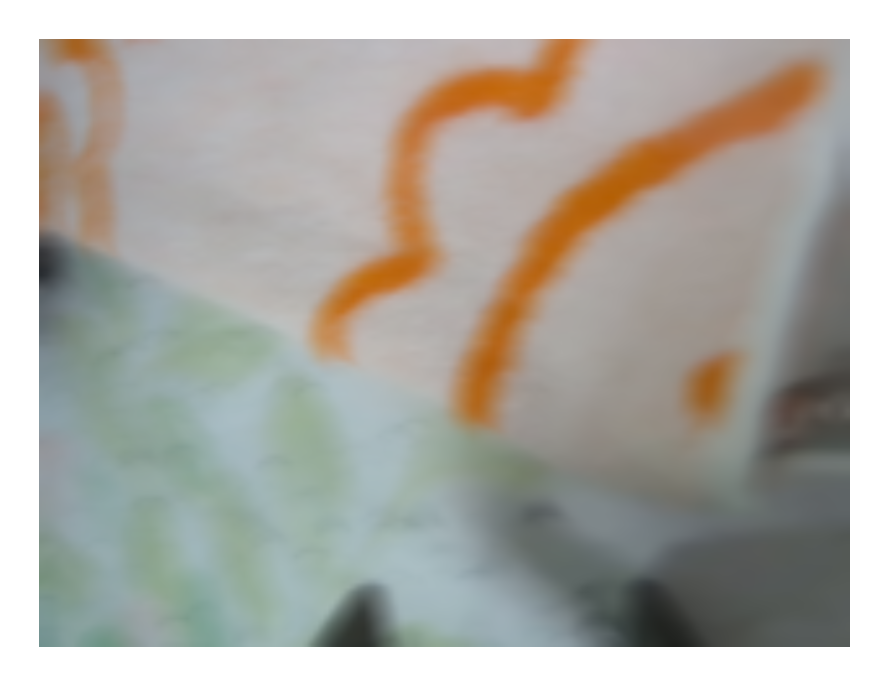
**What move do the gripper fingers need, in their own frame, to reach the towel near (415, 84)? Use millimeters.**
left by 15 mm, then up by 76 mm, then forward by 44 mm

